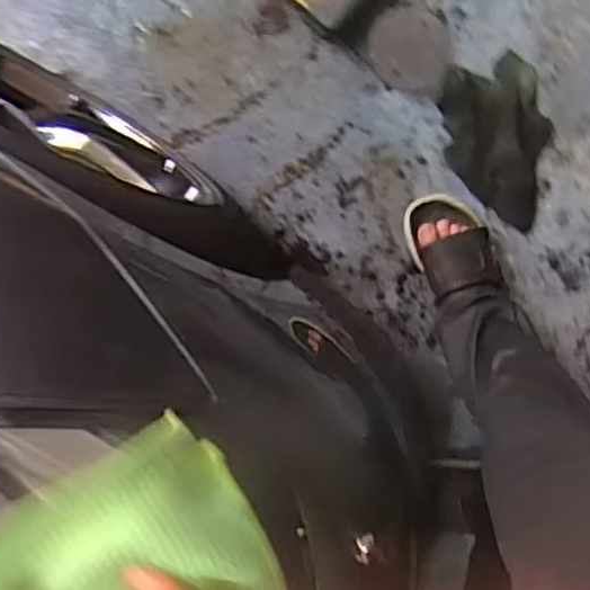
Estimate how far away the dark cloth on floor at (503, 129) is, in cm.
108.6
